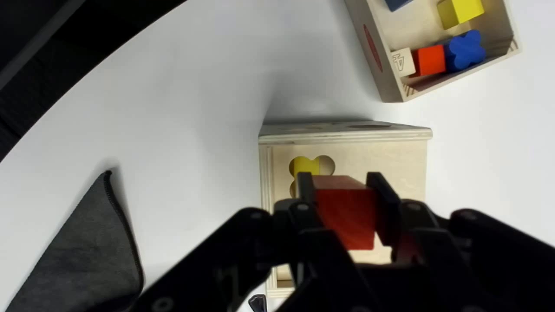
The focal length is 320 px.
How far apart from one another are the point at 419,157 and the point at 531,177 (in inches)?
10.16

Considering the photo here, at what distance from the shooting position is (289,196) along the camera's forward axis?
10.36 inches

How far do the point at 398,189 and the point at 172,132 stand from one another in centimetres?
26.1

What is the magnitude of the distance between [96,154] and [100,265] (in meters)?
0.141

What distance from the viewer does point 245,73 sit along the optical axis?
1.234 ft

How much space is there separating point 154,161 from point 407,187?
0.286 m

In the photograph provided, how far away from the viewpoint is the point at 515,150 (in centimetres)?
40.5

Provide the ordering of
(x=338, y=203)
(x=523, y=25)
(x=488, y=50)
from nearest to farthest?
(x=338, y=203), (x=488, y=50), (x=523, y=25)

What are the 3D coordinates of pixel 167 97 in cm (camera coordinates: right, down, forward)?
(-13.3, -7.0, 37.5)

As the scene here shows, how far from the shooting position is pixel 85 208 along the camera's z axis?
0.373 meters

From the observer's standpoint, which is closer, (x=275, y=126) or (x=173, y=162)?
(x=275, y=126)

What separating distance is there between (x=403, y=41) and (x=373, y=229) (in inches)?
11.99

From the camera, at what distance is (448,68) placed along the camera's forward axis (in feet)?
1.158

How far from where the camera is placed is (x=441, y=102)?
39.3cm

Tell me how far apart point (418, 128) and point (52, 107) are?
1.293 feet

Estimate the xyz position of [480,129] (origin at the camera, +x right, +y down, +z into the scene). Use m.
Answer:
(0.252, -0.035, 0.400)

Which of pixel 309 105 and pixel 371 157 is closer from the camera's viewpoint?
pixel 371 157

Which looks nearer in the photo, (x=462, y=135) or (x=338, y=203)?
(x=338, y=203)

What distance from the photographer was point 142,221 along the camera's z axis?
0.397 m

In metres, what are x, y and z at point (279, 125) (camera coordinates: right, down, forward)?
(-0.001, -0.038, 0.380)

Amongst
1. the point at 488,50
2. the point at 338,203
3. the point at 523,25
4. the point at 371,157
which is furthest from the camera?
the point at 523,25

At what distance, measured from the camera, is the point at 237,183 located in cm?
39.6

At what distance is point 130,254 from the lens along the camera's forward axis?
398mm
